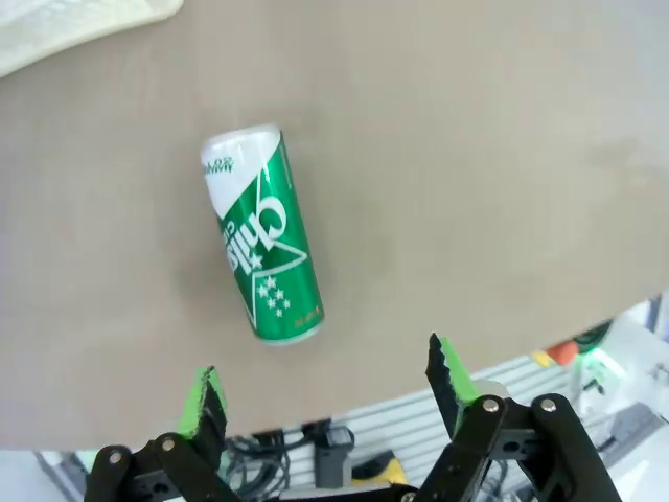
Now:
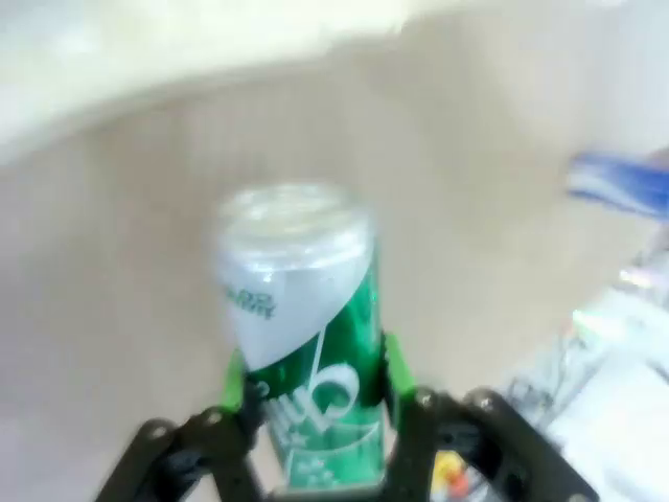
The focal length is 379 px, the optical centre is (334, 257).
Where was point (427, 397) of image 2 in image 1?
on the gripper
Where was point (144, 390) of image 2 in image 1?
[21, 266]
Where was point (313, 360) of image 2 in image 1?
moved
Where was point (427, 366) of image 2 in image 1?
hidden
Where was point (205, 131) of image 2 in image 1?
[79, 63]
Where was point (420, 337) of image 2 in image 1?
hidden
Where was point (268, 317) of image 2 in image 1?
moved
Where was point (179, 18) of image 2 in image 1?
out of view
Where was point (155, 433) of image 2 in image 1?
on the gripper
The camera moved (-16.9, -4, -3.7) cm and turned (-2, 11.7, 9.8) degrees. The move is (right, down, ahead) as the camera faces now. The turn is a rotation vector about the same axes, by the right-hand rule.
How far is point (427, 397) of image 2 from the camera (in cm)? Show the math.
Match in image 1: it moves with the camera, so can't triangulate
Estimated depth ≈ 10.5 cm
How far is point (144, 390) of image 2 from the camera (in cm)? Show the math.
Match in image 1: (21, 266)
Lens distortion: too large to triangulate
Estimated depth ≈ 21.5 cm
